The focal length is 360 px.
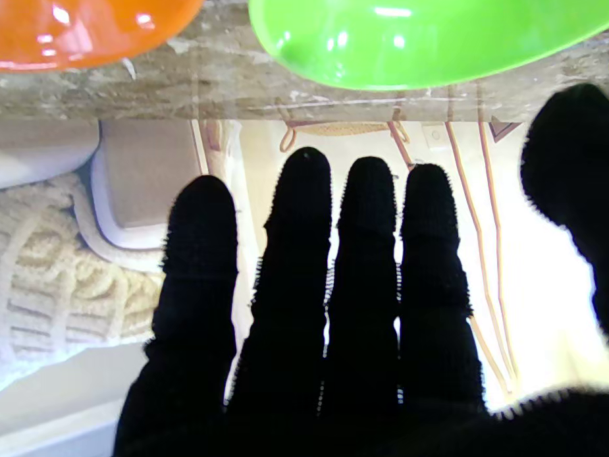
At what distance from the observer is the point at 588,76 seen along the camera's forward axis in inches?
12.94

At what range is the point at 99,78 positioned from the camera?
270 millimetres

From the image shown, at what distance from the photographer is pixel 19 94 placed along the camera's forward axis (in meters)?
0.29

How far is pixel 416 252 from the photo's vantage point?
0.10 meters

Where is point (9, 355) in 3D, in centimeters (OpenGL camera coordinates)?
(-22.7, -9.8, -29.7)

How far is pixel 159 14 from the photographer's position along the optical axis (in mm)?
124

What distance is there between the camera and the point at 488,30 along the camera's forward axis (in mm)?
166

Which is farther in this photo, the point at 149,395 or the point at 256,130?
the point at 256,130

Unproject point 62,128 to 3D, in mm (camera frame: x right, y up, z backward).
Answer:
(-220, 92, -346)

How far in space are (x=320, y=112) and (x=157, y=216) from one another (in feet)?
0.66

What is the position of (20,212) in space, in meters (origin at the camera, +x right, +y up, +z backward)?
(-0.241, 0.014, -0.328)

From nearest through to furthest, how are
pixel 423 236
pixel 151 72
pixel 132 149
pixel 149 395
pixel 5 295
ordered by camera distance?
pixel 149 395, pixel 423 236, pixel 151 72, pixel 5 295, pixel 132 149

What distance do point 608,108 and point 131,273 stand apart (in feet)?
1.17

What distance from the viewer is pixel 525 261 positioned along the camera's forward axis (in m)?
0.61

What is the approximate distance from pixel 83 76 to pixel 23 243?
155mm

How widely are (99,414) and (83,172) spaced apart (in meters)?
0.21

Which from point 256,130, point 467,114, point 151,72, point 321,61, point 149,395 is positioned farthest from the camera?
point 467,114

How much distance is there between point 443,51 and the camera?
18.1 centimetres

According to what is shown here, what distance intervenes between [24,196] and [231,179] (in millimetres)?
179

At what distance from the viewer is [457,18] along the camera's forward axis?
0.17 metres

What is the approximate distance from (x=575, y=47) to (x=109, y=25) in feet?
1.01

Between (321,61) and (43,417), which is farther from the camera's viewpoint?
(43,417)

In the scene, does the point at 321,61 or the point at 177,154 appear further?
the point at 177,154
